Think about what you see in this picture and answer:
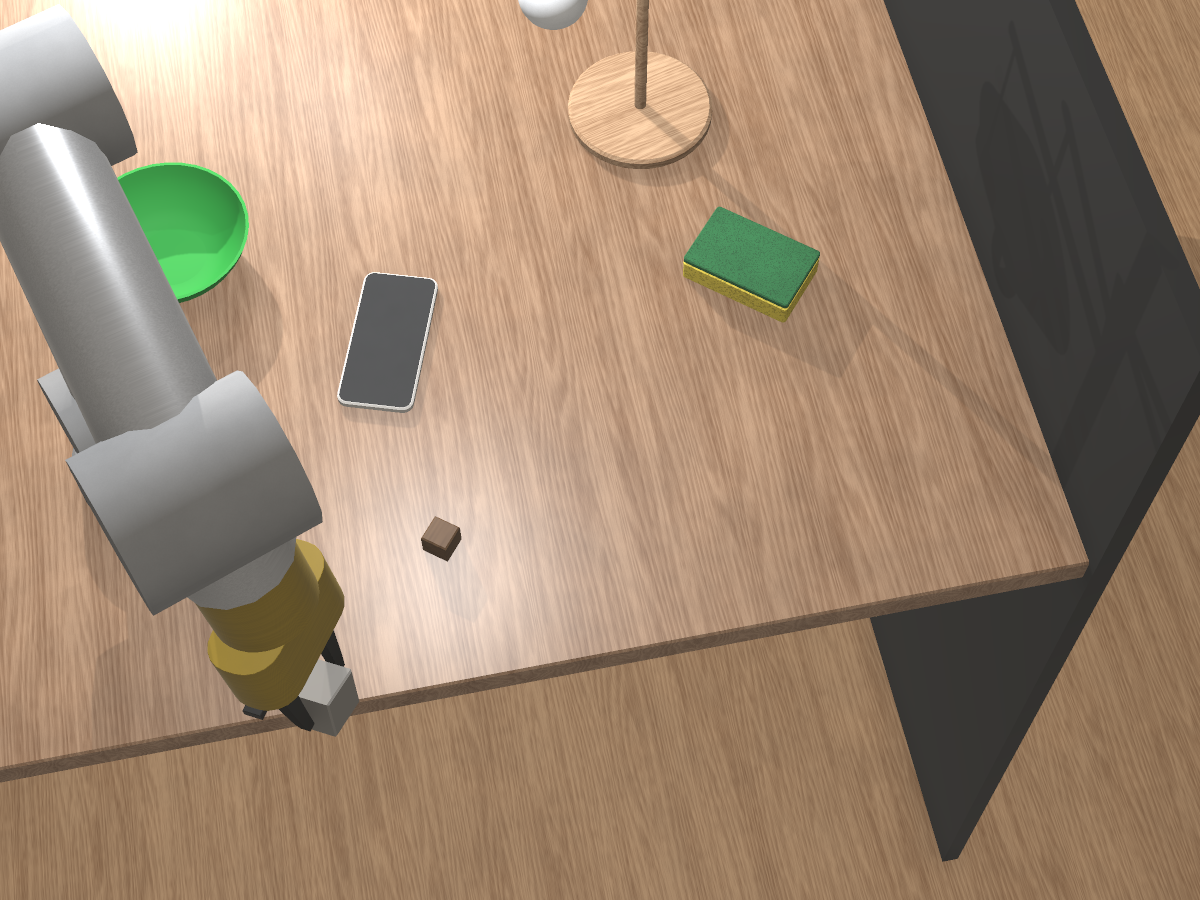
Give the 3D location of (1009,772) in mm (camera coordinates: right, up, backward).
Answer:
(524, -413, -2398)

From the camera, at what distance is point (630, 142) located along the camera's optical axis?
182.5 cm

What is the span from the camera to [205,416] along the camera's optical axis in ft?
3.50

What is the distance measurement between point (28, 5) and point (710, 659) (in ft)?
3.85

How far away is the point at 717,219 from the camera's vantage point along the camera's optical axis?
175.9cm

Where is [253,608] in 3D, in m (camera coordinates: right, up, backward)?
(-0.212, -0.097, -1.145)

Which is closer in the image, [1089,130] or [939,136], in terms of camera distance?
[1089,130]

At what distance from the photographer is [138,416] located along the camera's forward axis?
1074 mm

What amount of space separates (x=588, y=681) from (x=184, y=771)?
0.53 m

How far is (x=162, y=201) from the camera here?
70.47 inches

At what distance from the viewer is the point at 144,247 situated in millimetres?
1130

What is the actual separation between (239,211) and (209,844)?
37.31 inches

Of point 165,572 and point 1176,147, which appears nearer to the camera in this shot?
point 165,572

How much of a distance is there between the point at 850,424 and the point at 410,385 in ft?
1.31

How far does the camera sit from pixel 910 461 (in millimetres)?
1666

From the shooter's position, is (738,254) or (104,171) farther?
(738,254)

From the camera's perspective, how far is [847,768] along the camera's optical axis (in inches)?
94.55

